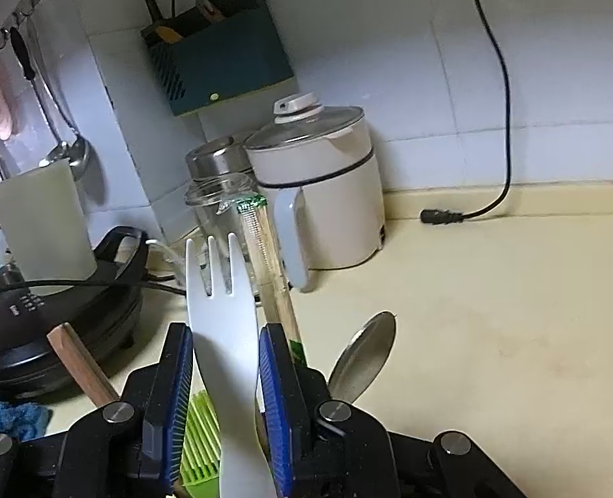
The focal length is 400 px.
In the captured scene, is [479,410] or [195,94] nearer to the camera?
[479,410]

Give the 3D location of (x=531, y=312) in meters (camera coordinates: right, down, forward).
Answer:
(0.229, 0.063, 0.354)

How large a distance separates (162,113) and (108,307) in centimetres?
36.3

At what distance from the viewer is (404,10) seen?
462mm

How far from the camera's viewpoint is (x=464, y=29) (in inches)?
17.37

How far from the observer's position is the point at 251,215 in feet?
0.46

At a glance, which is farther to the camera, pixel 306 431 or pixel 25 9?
pixel 25 9

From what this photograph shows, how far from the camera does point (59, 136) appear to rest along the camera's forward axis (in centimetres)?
64.6

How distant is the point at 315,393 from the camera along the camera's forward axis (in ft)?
0.30

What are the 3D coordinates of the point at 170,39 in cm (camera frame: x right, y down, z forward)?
(-20.2, -33.5, 54.7)

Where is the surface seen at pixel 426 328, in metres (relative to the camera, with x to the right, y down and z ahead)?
(0.122, 0.078, 0.386)

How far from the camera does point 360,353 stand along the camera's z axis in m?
0.13

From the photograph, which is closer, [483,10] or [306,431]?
[306,431]

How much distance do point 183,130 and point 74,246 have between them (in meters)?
0.30

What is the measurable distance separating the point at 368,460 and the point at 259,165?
452 mm

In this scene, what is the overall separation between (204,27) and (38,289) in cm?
45.3

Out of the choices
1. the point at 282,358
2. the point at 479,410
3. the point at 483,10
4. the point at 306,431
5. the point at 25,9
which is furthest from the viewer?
the point at 25,9

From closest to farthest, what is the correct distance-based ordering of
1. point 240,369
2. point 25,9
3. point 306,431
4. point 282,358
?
point 306,431
point 282,358
point 240,369
point 25,9

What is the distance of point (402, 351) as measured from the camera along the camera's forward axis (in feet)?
1.20

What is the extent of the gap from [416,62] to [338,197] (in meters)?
0.22

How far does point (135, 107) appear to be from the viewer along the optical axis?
1.899 feet

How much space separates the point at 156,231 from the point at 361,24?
466 mm

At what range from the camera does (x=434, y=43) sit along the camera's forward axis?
1.541 feet
